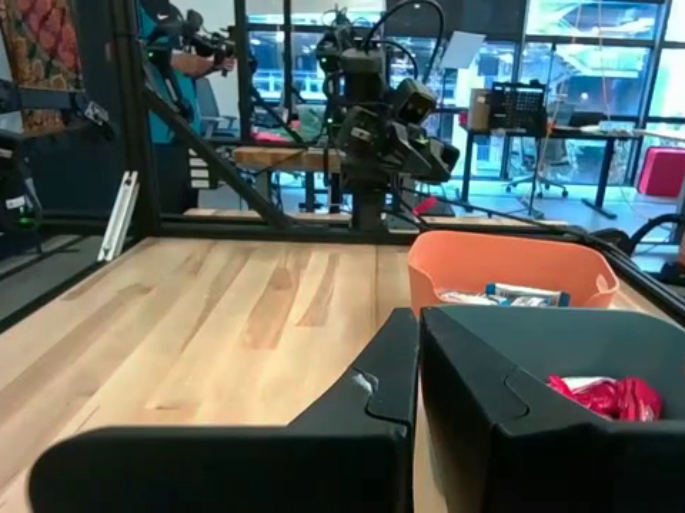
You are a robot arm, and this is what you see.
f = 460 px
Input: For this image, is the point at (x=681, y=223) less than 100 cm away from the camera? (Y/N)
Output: N.
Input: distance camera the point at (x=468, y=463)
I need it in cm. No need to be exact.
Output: ~7 cm.
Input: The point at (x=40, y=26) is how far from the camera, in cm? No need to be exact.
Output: ~313 cm.
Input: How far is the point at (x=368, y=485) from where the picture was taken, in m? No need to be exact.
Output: ~0.03 m.
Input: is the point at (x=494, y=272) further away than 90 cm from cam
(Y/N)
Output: N.
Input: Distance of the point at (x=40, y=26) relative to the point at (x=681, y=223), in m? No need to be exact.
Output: ~4.38 m.
